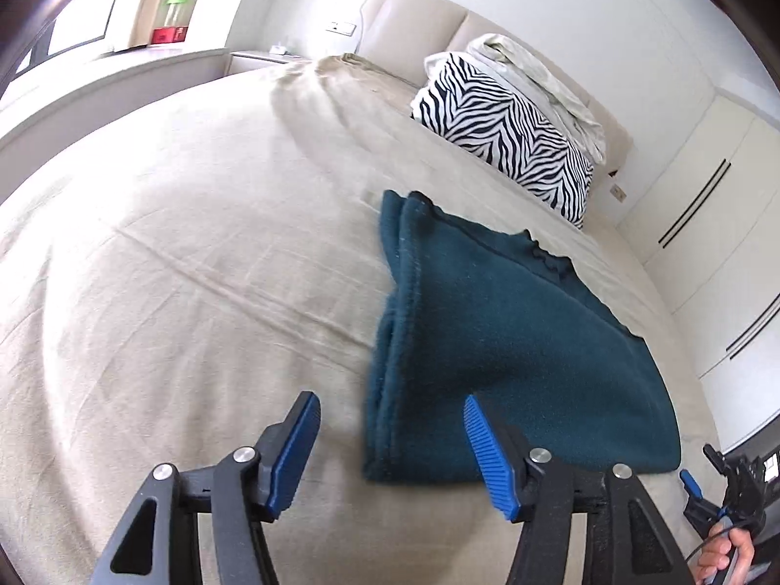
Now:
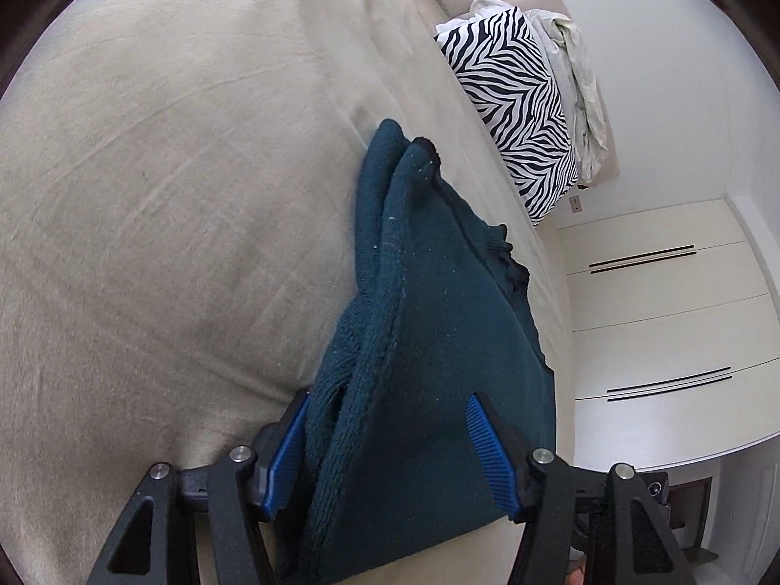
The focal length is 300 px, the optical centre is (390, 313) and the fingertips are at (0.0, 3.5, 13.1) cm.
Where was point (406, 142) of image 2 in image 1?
[403, 199]
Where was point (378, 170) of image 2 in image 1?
[389, 222]
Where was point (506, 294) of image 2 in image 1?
[552, 281]
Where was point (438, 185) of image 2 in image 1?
[441, 217]
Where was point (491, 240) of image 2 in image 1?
[517, 244]
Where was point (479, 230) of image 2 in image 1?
[500, 240]
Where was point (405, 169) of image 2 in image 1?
[406, 214]
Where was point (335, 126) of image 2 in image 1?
[354, 207]
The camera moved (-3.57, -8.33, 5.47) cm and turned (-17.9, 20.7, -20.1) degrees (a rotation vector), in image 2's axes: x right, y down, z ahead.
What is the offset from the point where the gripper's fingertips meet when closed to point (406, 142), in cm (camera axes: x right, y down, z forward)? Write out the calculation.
Match in image 1: (403, 199)
Lens distortion: too large to triangulate
Depth by eye ≈ 16.8 cm
Right of the camera ≈ 1.1 cm
Down from the camera ≈ -10.9 cm
Offset = (right, down, depth) − fingertips = (1.1, -10.9, 16.8) − (0.0, 3.5, 13.1) = (1.1, -14.4, 3.7) cm
Between the fingers? no
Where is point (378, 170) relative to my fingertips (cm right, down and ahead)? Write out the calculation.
Match in image 1: (389, 222)
Lens distortion: small
Corrected for the turn = (389, 222) rotated by (17.9, -20.7, 20.1) degrees = (326, 83)
Parallax in y = 83 − 170 = -87 px
Pixels from centre = 83 − 313 = -230 px
Depth = (focal length × move down − pixels from centre × move ahead) / parallax = (300 × (-8.33) − (-230) × 5.47) / (-87) = (-2499 − (-1258.1)) / (-87) = -1240.9 / (-87) = 14.3 cm
Right of the camera ≈ -0.6 cm
Down from the camera ≈ -7.5 cm
Offset = (right, down, depth) − fingertips = (-0.6, -7.5, 14.3) − (0.0, 3.5, 13.1) = (-0.6, -11.0, 1.2) cm
Between the fingers? no
